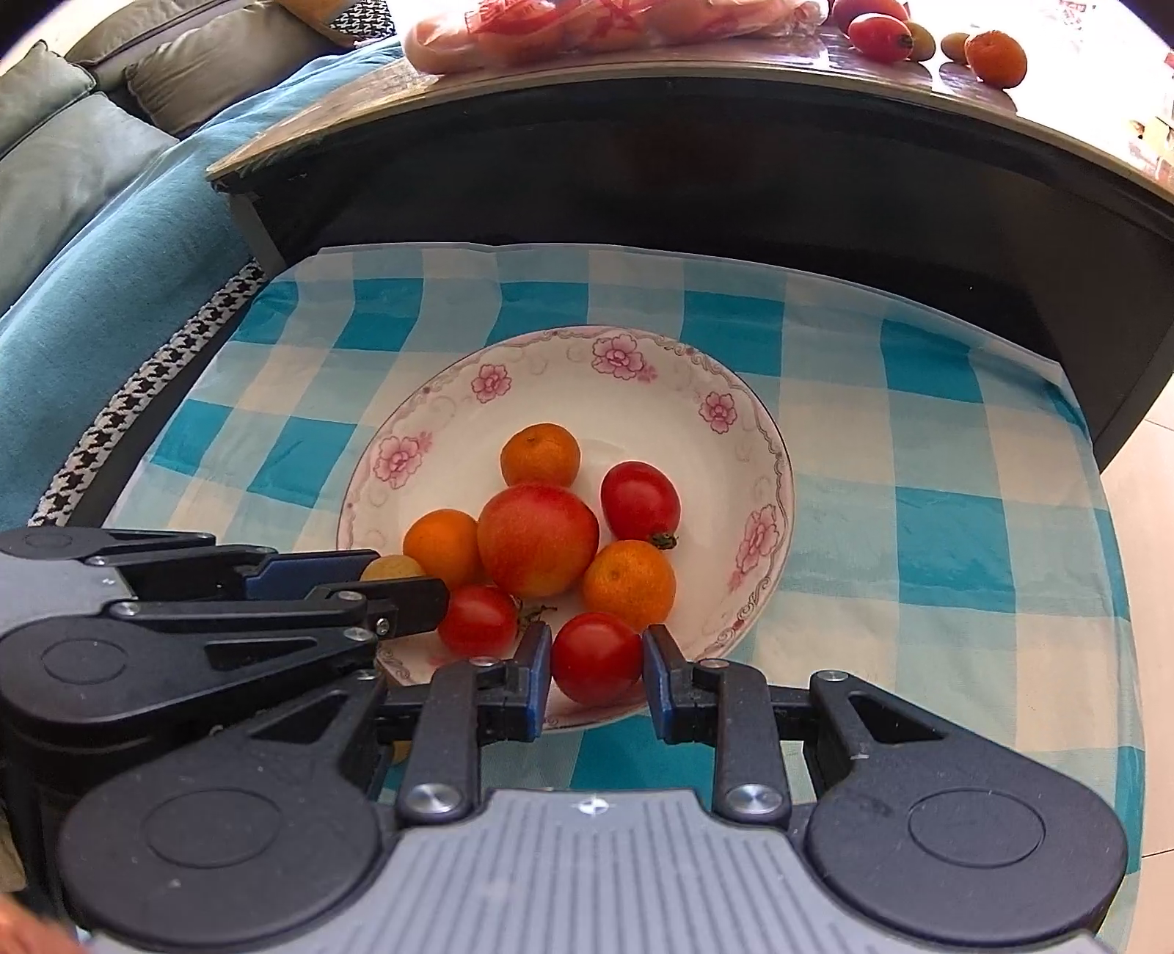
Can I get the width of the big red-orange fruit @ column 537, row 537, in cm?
4.4
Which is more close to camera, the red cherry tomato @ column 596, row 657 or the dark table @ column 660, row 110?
red cherry tomato
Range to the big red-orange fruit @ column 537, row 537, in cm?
18.8
